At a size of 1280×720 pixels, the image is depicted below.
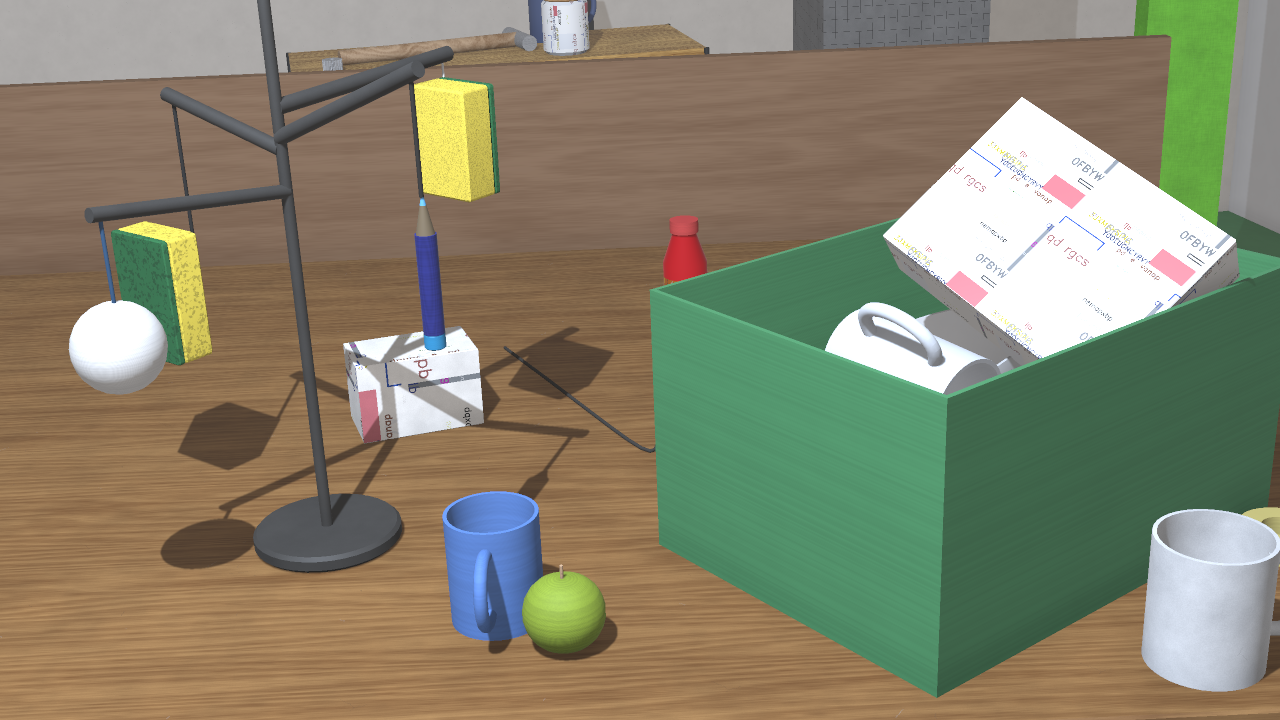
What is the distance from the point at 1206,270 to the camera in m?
1.142

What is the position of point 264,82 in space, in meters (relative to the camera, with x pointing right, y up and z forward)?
(-0.472, 0.349, 1.975)

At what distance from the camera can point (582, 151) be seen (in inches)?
79.47

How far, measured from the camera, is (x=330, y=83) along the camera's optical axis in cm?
122.4

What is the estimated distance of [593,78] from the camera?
6.513 feet

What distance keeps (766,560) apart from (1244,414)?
395 millimetres

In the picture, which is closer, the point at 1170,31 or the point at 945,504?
the point at 945,504

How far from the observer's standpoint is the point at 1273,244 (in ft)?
16.059

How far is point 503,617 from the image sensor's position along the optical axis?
3.778ft

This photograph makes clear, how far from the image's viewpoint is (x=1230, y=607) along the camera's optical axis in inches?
40.86

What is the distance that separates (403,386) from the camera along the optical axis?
149.6cm

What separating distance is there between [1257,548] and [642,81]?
43.63 inches

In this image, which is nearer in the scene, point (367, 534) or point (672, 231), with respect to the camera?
point (367, 534)

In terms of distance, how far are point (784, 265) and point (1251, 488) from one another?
416 mm

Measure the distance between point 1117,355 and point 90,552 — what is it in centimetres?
83.7

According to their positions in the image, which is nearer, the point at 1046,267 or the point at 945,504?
the point at 945,504

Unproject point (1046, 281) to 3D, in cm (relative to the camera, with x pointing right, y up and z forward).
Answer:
(30.6, 5.9, 118.4)
